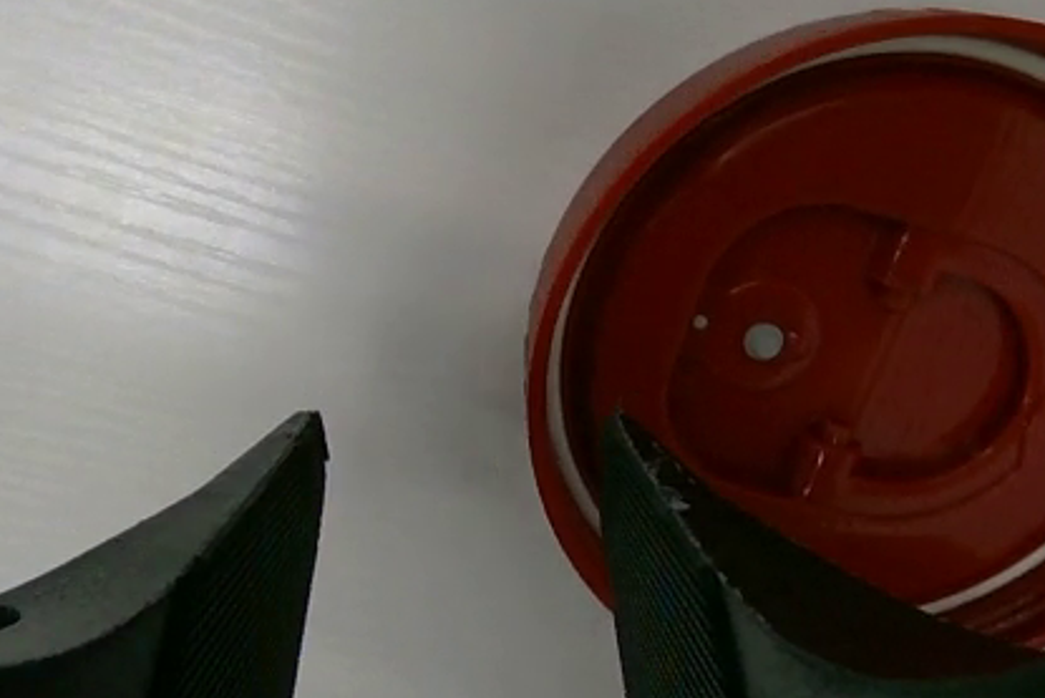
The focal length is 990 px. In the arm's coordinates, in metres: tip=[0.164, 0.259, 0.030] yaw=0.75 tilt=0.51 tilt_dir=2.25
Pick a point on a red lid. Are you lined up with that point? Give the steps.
Red lid: pixel (907, 275)
Spot straight below the gripper: (450, 374)
Gap right in the picture ≈ 0.073 m
Gap up in the picture ≈ 0.021 m
Picture right, in the arm's axes = (cos(yaw), sin(yaw)) = (cos(0.75), sin(0.75)) = (0.732, 0.682)
Picture up, in the arm's axes = (-sin(yaw), cos(yaw)) = (-0.682, 0.732)
Move = gap right * picture right + gap up * picture up = 0.073 * (0.732, 0.682) + 0.021 * (-0.682, 0.732) = (0.039, 0.065) m
Target = tip + move = (0.164, 0.259) + (0.039, 0.065) = (0.203, 0.324) m
Length of the move = sqrt(0.039^2 + 0.065^2) = 0.076 m
Lined up (within 0.02 m)? 0.076 >= 0.02, so no
